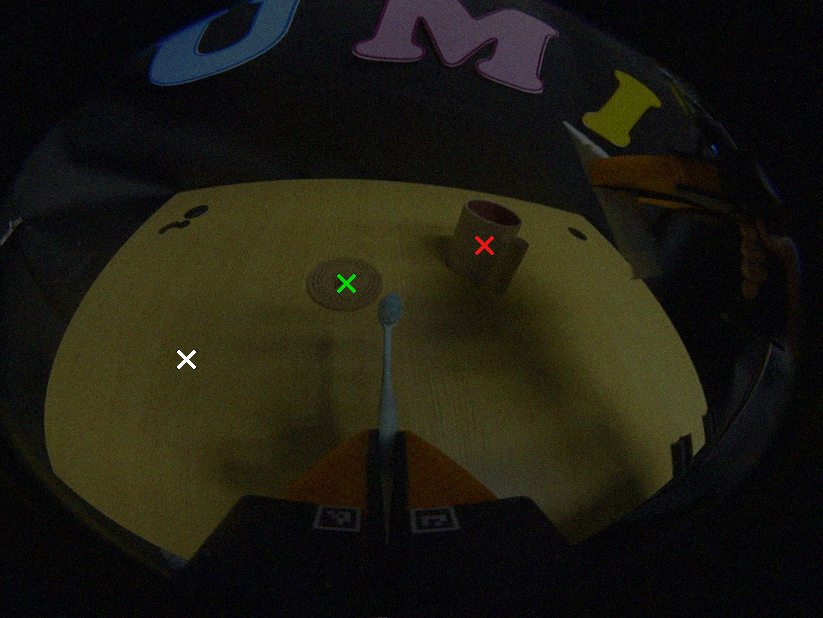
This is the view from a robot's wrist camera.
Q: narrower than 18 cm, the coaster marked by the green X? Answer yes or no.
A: yes
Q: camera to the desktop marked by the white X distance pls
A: That's 20.5 cm.
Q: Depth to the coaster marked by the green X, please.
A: Depth: 29.9 cm.
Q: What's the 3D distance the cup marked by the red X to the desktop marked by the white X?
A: Around 34.1 cm, point to point.
